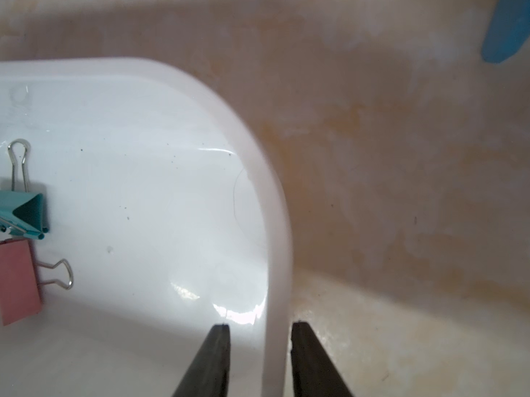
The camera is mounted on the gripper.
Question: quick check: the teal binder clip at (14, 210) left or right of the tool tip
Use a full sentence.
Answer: Compared with the jaws, the teal binder clip at (14, 210) is off to the left.

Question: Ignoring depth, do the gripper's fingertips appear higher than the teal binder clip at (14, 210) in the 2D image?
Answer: No.

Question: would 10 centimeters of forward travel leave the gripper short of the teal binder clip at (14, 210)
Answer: no

